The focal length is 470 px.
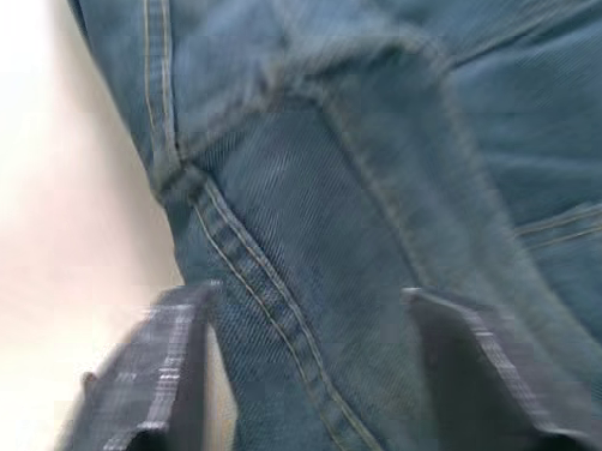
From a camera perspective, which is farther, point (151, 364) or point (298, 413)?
point (298, 413)

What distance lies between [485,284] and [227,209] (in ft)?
0.258

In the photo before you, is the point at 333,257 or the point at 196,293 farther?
the point at 333,257

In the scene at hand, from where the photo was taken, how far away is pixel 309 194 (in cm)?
13.5

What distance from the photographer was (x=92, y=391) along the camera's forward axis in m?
0.062

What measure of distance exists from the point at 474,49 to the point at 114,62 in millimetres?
135

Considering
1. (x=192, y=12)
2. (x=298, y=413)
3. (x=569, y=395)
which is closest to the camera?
(x=569, y=395)

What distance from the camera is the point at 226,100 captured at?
13.7 cm

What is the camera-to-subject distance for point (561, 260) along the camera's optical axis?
0.546ft

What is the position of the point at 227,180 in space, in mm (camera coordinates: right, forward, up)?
(-21, 136, 13)

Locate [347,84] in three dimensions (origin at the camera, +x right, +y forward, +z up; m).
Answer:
(0.015, 0.156, 0.046)

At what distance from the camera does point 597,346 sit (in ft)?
0.460

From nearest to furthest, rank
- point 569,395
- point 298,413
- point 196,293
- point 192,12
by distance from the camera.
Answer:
point 569,395
point 196,293
point 298,413
point 192,12

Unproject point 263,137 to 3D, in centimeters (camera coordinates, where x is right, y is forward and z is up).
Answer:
(-1.1, 13.6, 2.5)

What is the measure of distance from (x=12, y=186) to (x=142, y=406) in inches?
5.69

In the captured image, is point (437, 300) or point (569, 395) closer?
point (569, 395)

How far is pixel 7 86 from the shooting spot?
7.29 inches

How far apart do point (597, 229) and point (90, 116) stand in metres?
0.194

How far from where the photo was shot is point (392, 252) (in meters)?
0.135

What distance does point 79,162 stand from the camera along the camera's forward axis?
0.175 m

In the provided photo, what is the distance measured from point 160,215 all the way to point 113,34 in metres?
0.063

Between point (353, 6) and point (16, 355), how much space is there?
0.552 ft

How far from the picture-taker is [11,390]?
14.3 centimetres
